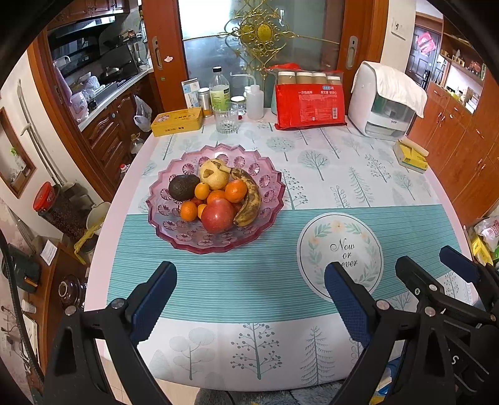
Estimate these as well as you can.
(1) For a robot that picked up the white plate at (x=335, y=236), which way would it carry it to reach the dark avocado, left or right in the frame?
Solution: left
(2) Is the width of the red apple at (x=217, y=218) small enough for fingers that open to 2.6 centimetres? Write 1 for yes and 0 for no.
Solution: 0
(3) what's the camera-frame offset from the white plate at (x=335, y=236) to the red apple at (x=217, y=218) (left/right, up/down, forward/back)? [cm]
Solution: 23.8 centimetres to the left; 4.2 centimetres up; 5.0 centimetres back
